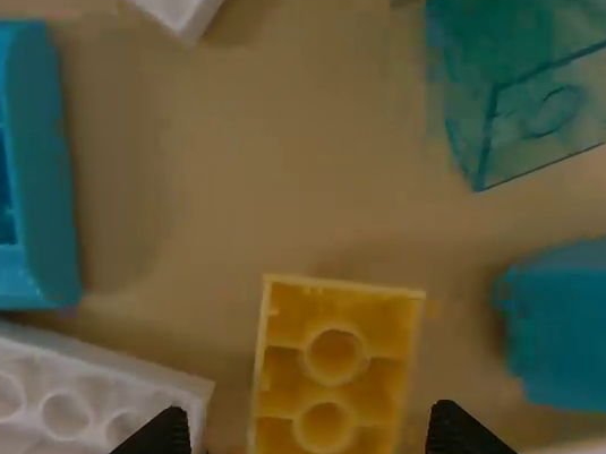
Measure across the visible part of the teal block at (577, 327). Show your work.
Real size: about 3.9 cm
Edge pixels: (577, 243), (577, 410)
Apparent size = 410 - 243 = 167 px
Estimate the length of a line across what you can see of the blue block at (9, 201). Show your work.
Real size: about 5.9 cm
Edge pixels: (9, 22), (9, 309)
Apparent size = 309 - 22 = 287 px
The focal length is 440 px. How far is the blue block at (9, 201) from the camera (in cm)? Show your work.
Distance = focal length * real size / apparent size = 440 * 5.9 / 287 = 9.0 cm
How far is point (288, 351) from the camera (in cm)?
9.0
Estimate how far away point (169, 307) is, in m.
0.11
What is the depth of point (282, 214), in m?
0.11
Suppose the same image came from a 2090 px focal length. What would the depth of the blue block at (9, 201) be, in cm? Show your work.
Distance = focal length * real size / apparent size = 2090 * 5.9 / 287 = 43.0 cm
